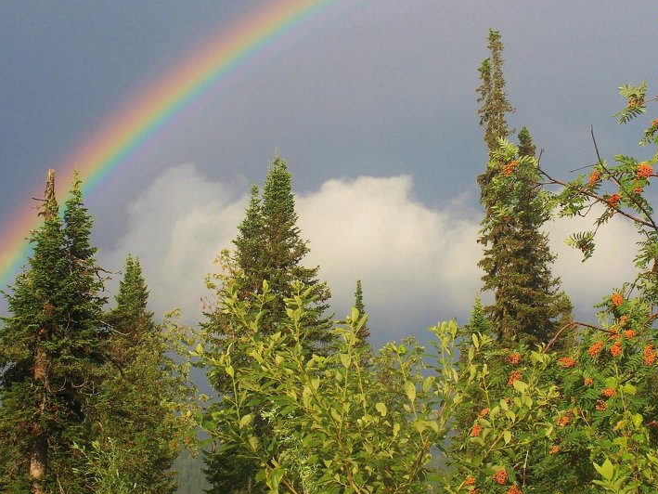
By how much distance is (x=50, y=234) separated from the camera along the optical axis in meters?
24.0

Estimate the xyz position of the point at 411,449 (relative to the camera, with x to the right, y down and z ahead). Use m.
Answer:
(0.41, 1.00, 3.27)

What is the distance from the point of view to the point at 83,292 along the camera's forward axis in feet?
80.6

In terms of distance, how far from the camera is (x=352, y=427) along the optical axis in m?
3.09

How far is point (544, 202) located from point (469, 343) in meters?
3.08

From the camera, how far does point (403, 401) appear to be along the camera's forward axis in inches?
129

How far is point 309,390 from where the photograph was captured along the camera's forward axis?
2.96 meters

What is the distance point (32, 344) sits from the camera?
23.2 metres

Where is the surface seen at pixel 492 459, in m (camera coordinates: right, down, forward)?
(0.89, 1.15, 3.57)

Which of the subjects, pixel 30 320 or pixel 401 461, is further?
pixel 30 320

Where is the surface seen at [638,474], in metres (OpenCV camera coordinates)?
(1.52, 1.12, 3.20)

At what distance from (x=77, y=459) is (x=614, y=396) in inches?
845

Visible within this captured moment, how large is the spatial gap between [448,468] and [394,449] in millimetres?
321

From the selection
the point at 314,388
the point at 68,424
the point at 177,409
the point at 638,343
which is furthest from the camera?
the point at 177,409

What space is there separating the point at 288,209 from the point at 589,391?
98.8 ft

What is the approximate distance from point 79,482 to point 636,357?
20778 millimetres

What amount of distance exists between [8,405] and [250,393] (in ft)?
71.4

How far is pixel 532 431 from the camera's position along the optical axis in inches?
148

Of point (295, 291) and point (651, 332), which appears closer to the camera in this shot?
point (295, 291)

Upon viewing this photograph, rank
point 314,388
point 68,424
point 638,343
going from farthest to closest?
1. point 68,424
2. point 638,343
3. point 314,388

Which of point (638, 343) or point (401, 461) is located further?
point (638, 343)

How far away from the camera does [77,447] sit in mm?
18942

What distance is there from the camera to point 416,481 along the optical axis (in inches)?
125
